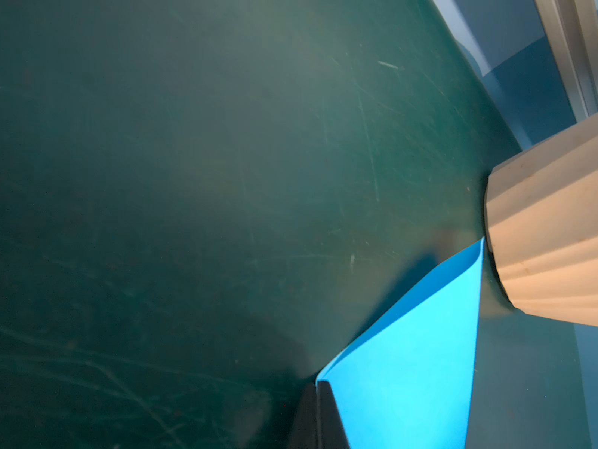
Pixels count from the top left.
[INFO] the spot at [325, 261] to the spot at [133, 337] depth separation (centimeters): 3.9
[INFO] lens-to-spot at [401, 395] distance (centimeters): 11.3
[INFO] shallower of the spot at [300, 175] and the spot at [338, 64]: spot at [300, 175]
